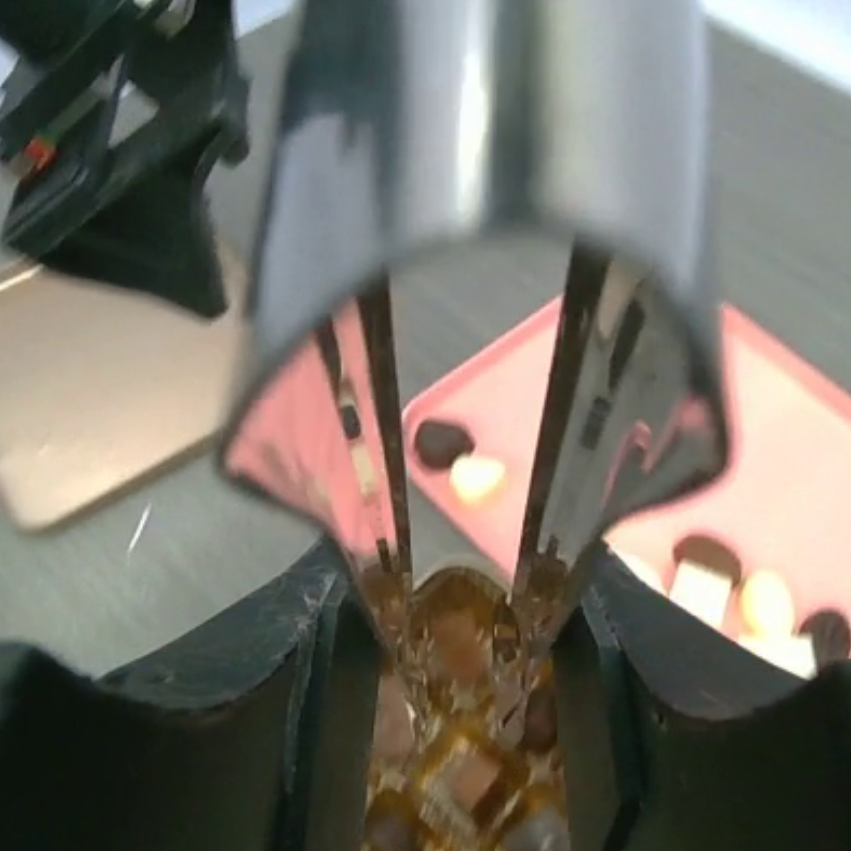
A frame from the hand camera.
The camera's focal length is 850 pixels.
The dark round fluted chocolate @ (439, 443) has a depth from the camera of 460 mm.
To be level with the pink tray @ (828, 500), the gripper must still advance 187 mm.
Laterally, the pink tray lies away from the gripper tips by 191 mm to the right.
I need to move sideways to line up with the dark round fluted chocolate @ (439, 443), and the move is 22 mm to the left.
